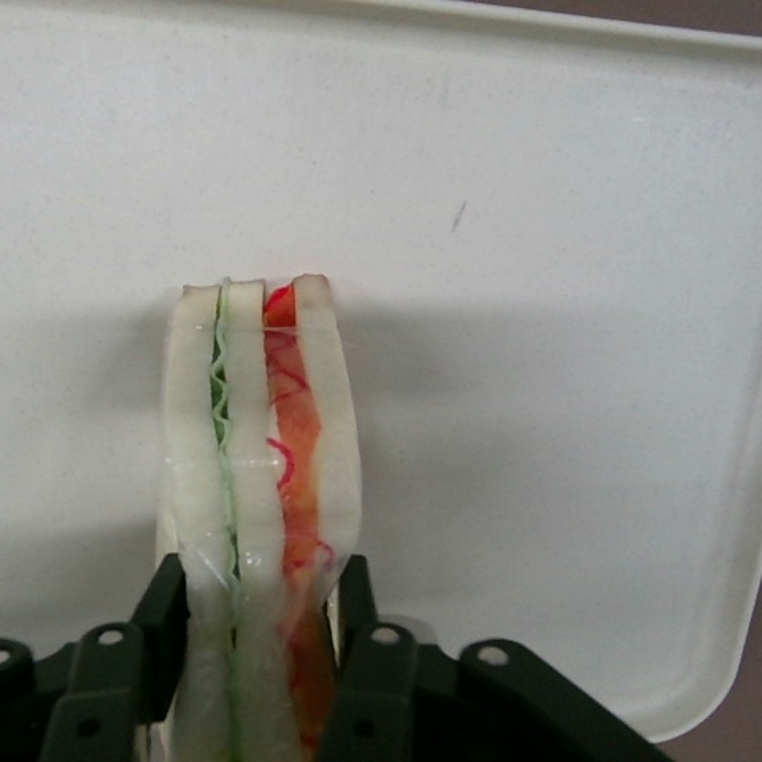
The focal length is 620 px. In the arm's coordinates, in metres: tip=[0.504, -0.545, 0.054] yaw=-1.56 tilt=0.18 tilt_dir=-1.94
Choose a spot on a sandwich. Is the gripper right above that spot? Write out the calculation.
Sandwich: at (259, 477)
Going straight down, the gripper lands at: (269, 586)
Offset right in the picture ~ -0.003 m
Offset up in the picture ~ 0.035 m
Picture right, in the arm's axes = (cos(yaw), sin(yaw)) = (cos(-1.56), sin(-1.56)) = (0.011, -1.000)
Picture up, in the arm's axes = (-sin(yaw), cos(yaw)) = (1.000, 0.011)
Move = offset right * picture right + offset up * picture up = -0.003 * (0.011, -1.000) + 0.035 * (1.000, 0.011) = (0.035, 0.003) m
Goal = tip + move = (0.504, -0.545) + (0.035, 0.003) = (0.539, -0.542) m
Distance to move = sqrt(0.035**2 + 0.003**2) = 0.035 m
Lined up (within 0.02 m)? 0.035 >= 0.02, so no
